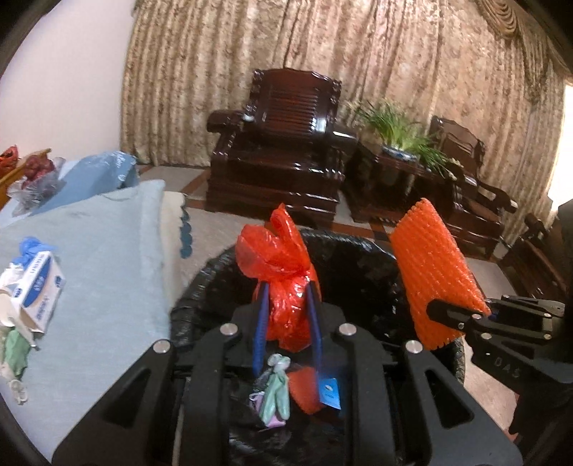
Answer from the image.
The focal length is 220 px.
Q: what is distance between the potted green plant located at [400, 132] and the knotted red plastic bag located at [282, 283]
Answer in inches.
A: 62.2 inches.
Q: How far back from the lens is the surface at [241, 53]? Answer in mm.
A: 1397 millimetres.
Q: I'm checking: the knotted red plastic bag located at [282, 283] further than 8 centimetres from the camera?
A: Yes.
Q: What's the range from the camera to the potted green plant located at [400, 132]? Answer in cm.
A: 127.2 centimetres.
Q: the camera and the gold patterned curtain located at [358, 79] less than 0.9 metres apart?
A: No.
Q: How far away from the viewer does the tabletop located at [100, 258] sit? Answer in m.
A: 0.241 metres.
